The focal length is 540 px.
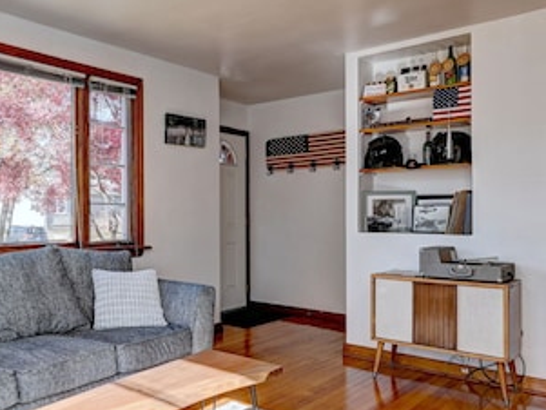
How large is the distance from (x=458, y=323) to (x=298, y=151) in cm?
299

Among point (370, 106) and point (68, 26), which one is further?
point (370, 106)

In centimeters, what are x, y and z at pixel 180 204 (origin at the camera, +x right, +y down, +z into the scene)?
(-85, -1, 478)

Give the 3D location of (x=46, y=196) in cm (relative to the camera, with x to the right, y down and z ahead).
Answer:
(-162, -6, 363)

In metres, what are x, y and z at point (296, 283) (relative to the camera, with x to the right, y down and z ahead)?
(0.22, 0.91, 6.37)

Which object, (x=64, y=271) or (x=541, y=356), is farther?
(x=541, y=356)

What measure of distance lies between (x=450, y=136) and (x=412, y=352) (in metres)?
1.67

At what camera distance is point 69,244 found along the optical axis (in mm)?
3811

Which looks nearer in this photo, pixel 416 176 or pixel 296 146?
pixel 416 176

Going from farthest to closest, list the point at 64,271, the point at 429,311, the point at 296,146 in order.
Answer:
the point at 296,146 > the point at 429,311 > the point at 64,271

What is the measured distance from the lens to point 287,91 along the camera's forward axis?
19.8 ft

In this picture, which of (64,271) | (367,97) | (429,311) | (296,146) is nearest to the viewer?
(64,271)

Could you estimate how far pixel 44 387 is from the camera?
243 centimetres

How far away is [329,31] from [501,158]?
4.89ft

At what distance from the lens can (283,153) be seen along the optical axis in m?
6.40

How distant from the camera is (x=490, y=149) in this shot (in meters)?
4.15

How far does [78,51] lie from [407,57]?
2.66 m

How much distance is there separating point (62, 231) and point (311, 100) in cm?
341

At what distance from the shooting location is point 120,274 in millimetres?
3391

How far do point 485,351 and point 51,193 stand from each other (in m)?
3.04

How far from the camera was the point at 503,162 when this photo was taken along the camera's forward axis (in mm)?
4110

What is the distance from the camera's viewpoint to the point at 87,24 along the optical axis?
143 inches

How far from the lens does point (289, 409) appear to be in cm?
332
